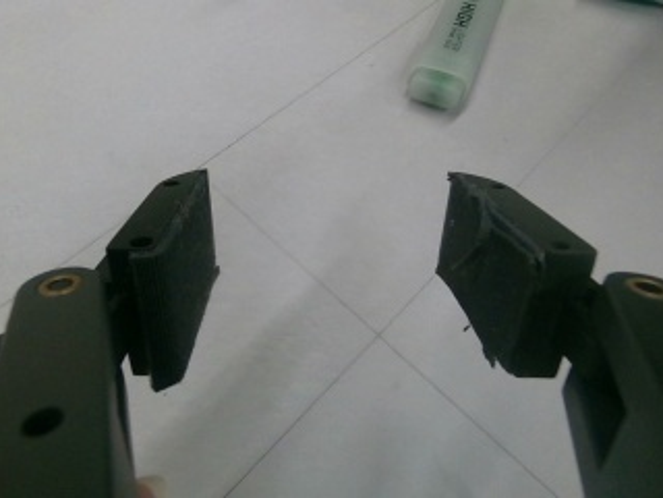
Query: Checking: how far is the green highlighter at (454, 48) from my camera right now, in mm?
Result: 190
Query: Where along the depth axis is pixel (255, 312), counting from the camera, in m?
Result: 0.144
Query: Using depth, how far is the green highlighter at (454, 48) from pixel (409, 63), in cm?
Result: 2.3
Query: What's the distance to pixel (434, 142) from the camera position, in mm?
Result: 184
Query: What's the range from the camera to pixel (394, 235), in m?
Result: 0.161
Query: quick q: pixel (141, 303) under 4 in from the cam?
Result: yes
